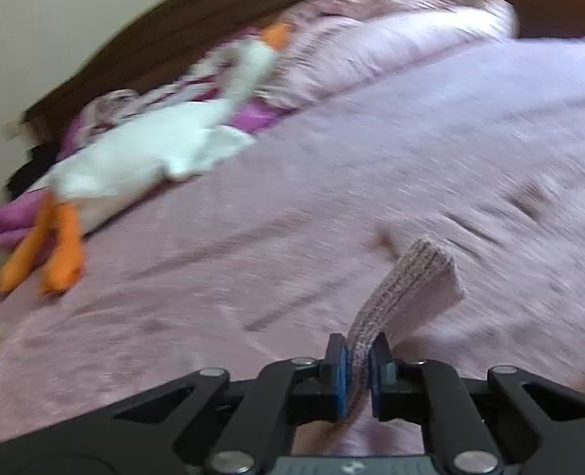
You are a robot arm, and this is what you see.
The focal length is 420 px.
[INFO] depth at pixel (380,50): 42.0 in
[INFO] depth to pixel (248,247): 17.1 in
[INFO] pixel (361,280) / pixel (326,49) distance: 37.7 in
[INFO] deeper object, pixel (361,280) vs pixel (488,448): Pixel (361,280)
